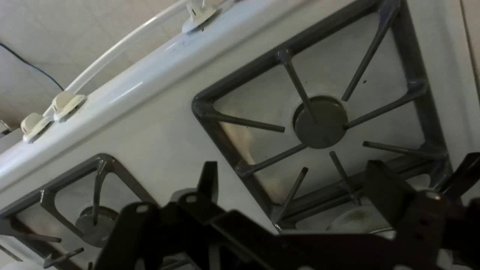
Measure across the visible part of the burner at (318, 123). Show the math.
Physical size ≈ 6.7 cm
Edges: (298, 137), (343, 107)
Apparent size = √((343 − 298)² + (137 − 107)²) = 54 px
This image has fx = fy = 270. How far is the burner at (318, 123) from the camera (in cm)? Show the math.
Distance from the camera = focal length × physical size / apparent size = 270 × 6.7 / 54 = 33.5 cm
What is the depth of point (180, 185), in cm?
41.4
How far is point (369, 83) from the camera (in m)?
0.348
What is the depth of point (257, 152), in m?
0.402
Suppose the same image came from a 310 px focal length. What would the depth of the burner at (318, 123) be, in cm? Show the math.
Distance from the camera = focal length × physical size / apparent size = 310 × 6.7 / 54 = 38.5 cm
